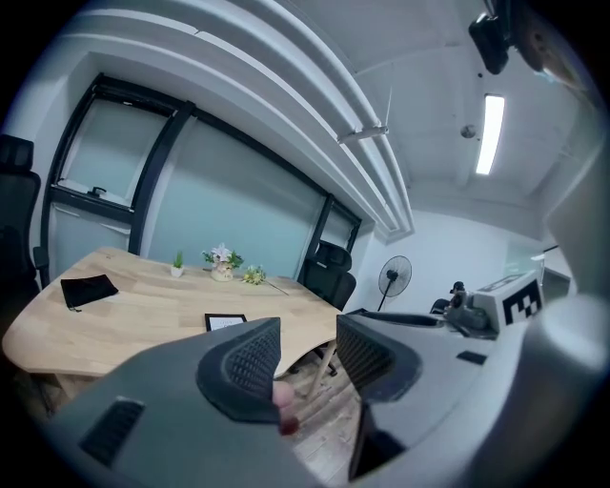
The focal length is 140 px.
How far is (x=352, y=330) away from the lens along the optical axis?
8.9cm

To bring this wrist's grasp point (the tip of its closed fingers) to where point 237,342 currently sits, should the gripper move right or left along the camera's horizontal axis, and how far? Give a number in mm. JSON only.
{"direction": "left", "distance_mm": 48}

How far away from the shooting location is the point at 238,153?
1.03 m

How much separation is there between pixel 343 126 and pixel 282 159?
634 millimetres

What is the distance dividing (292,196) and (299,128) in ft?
2.23

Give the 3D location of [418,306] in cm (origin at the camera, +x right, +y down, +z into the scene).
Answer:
(196.0, 108.9, 203.2)

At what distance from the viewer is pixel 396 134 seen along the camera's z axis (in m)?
1.77

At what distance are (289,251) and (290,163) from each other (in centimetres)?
93.7

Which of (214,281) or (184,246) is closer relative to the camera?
(214,281)

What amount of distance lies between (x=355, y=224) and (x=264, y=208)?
155.0 cm

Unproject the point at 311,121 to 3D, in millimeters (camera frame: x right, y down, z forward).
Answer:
(29, -959, 910)

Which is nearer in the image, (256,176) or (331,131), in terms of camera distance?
(331,131)

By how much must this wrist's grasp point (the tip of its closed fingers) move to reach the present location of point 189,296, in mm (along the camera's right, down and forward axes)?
(-486, 158, 354)

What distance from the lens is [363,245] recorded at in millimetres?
2208

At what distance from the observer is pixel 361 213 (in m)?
2.04

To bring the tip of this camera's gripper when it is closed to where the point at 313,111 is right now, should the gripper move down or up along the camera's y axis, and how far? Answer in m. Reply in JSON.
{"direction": "up", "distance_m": 1.024}

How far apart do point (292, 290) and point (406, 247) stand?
2.55m

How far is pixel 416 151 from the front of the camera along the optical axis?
6.132ft

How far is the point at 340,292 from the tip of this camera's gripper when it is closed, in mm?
894

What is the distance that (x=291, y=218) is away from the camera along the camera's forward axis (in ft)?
5.05

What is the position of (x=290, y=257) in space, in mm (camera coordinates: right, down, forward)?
(-201, 154, 1654)

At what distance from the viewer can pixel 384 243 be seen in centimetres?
269.5

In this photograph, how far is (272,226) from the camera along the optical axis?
141.6cm

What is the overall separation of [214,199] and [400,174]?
5.610 feet

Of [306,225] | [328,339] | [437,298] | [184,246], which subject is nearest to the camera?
[328,339]

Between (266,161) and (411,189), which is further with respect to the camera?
(411,189)

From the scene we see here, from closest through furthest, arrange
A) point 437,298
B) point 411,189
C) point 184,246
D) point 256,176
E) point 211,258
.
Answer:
point 211,258 < point 184,246 < point 256,176 < point 437,298 < point 411,189
